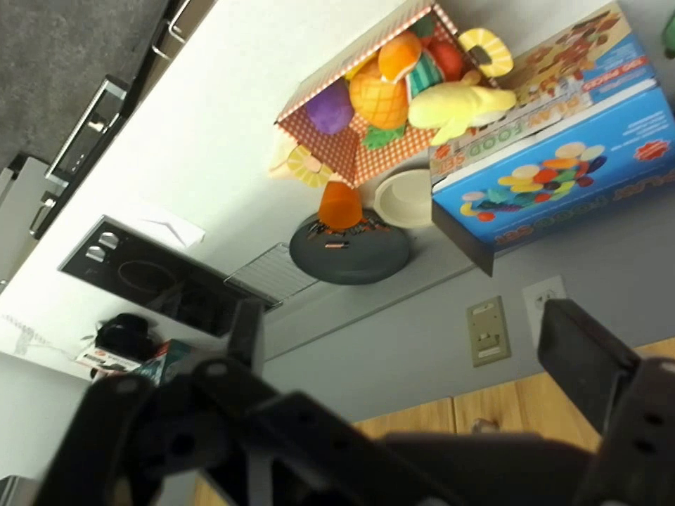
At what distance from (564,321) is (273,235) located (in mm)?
1001

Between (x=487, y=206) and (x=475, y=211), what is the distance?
18 millimetres

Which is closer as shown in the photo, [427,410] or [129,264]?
[427,410]

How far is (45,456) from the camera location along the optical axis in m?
1.66

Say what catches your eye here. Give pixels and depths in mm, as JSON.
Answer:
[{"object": "dark round pan", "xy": [349, 254], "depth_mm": 1144}]

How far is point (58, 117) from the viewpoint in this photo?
2.03 m

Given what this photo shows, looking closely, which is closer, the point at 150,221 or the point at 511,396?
the point at 511,396

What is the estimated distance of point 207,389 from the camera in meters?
0.11

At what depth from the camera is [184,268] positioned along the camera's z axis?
48.89 inches

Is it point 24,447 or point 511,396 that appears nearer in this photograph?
point 511,396

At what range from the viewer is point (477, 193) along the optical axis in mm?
740

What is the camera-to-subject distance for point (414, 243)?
3.702 ft

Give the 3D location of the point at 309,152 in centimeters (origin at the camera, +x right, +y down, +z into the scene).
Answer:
(-4.4, -15.4, 78.8)

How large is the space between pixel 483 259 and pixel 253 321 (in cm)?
73.7

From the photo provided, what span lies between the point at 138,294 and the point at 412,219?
78.0 centimetres

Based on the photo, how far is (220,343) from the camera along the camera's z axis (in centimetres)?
156.8

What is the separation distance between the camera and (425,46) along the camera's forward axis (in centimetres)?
68.0

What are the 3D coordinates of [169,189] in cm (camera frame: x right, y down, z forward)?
(-34.0, -12.9, 101.9)
